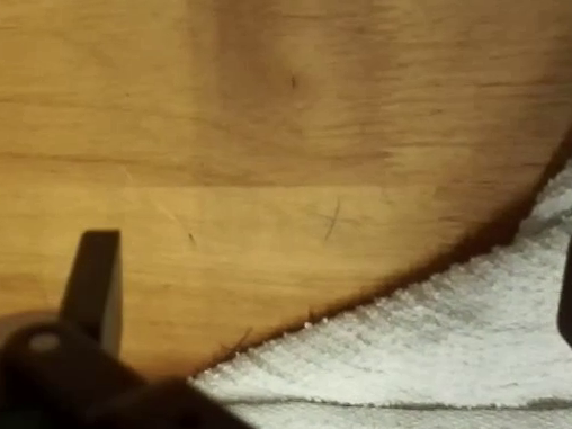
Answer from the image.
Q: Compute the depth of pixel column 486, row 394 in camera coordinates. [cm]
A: 24.8cm
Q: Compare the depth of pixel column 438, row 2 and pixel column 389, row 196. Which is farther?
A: pixel column 389, row 196
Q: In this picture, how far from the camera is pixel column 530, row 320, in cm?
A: 22.2cm
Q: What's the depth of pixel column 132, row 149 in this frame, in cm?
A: 23.3cm
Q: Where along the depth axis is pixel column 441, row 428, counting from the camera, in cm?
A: 25.4cm
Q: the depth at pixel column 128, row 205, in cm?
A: 24.5cm
